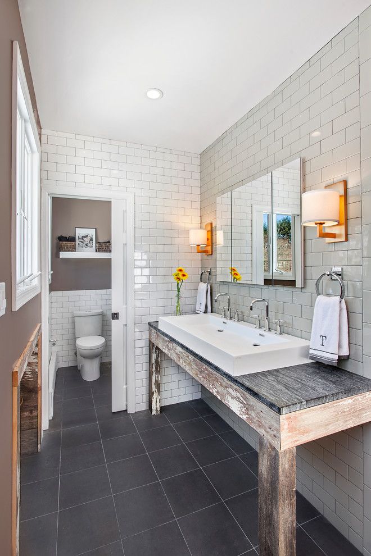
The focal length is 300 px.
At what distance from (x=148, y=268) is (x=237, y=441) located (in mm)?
1794

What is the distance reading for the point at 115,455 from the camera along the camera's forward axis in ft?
7.78

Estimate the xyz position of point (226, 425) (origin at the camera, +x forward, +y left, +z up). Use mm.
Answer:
(2803, -376, -1367)

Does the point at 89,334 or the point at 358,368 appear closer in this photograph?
the point at 358,368

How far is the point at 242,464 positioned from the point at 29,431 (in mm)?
1665

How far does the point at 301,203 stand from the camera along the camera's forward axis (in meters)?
1.95

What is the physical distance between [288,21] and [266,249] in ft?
4.37

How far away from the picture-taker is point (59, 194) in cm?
284

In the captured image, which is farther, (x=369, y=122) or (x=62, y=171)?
(x=62, y=171)

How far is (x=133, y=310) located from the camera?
3.09 metres

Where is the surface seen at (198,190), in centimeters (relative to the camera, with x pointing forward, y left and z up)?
(339, -14, 98)

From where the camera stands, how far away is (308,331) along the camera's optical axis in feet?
6.24

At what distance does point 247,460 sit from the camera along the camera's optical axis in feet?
7.55

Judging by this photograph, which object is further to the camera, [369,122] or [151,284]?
[151,284]

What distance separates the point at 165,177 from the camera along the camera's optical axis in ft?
10.6

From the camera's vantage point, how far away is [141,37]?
1701 millimetres

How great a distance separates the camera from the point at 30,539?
5.38 ft

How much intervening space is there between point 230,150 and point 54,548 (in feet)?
9.98

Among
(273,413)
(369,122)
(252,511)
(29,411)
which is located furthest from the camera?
(29,411)

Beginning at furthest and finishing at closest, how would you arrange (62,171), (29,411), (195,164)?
(195,164) > (62,171) > (29,411)

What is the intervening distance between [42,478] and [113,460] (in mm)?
488

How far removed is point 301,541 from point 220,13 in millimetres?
2792

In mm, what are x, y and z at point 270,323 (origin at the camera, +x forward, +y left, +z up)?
(2232, -622, -333)
